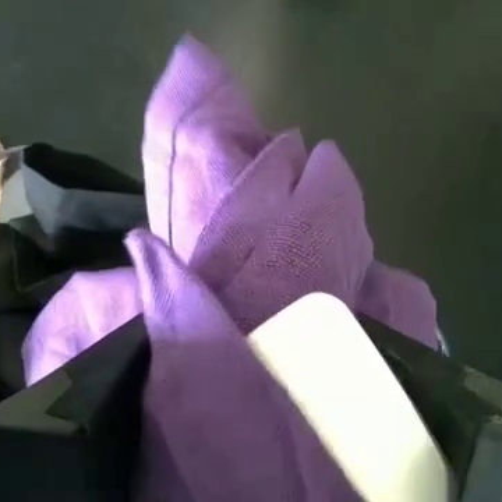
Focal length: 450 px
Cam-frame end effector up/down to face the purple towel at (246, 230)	up
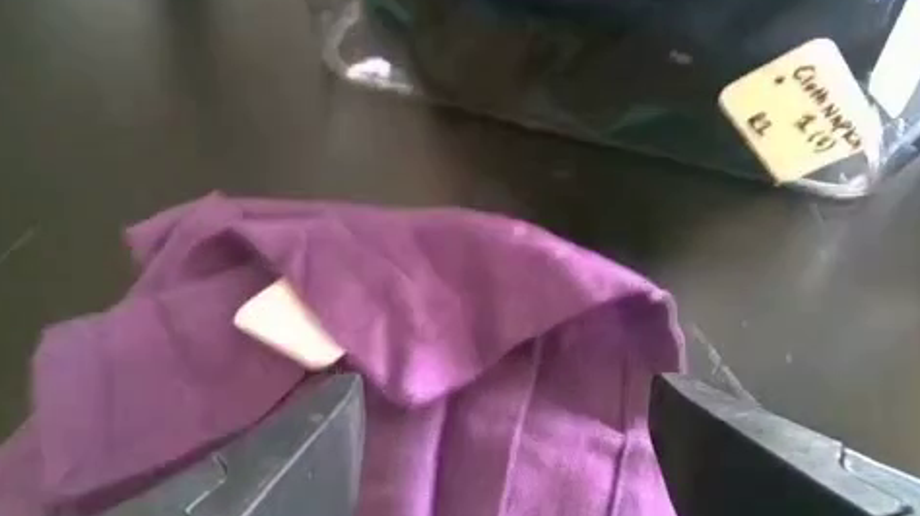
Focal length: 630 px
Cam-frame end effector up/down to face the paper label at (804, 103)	up
